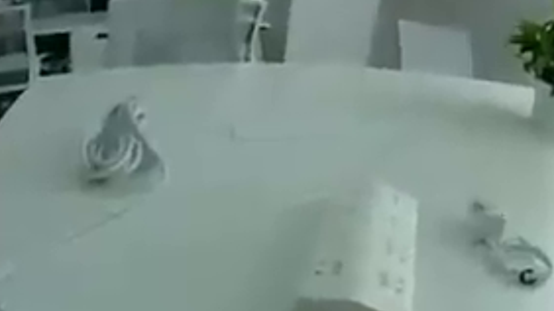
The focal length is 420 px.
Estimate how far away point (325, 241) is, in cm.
37.3
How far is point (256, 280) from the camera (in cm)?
34.8
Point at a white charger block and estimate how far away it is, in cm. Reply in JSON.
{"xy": [358, 284], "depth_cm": 31.5}
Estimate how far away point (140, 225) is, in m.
0.391
